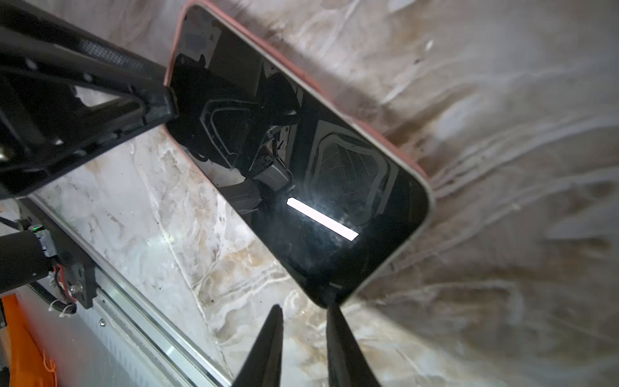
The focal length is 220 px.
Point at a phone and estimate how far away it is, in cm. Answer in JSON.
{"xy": [334, 200], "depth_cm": 9.5}
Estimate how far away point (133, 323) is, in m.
0.237
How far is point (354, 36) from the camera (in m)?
0.089
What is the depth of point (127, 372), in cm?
26.6
